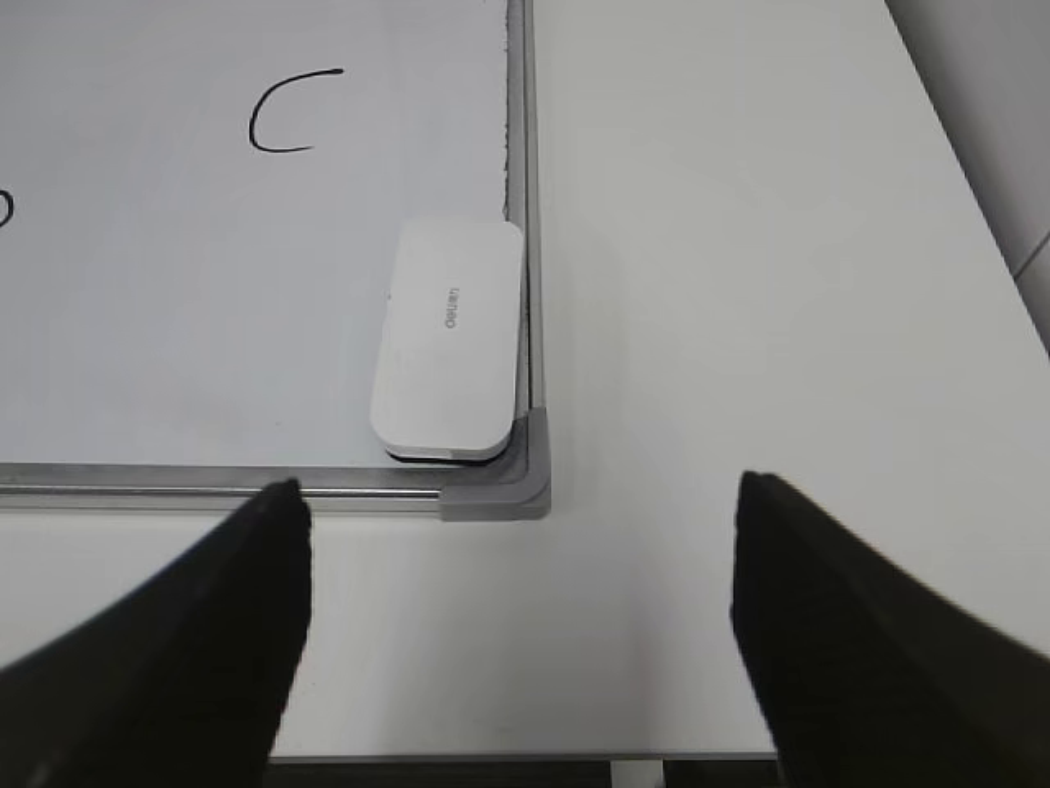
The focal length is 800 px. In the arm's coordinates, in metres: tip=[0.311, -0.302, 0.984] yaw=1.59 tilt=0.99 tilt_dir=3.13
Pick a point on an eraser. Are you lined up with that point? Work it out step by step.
Eraser: pixel (447, 339)
Spot straight below the gripper: (481, 737)
Offset right in the picture: about -0.019 m
Offset up in the picture: about 0.165 m
Picture right, in the arm's axes = (cos(yaw), sin(yaw)) = (cos(1.59), sin(1.59)) = (-0.019, 1.000)
Picture up, in the arm's axes = (-sin(yaw), cos(yaw)) = (-1.000, -0.019)
Move = offset right * picture right + offset up * picture up = -0.019 * (-0.019, 1.000) + 0.165 * (-1.000, -0.019) = (-0.165, -0.022) m
New position = tip + move = (0.311, -0.302) + (-0.165, -0.022) = (0.146, -0.324) m
Distance to move = sqrt((-0.165)^2 + (-0.022)^2) = 0.166 m
Lined up (within 0.02 m)? 0.166 >= 0.02, so no
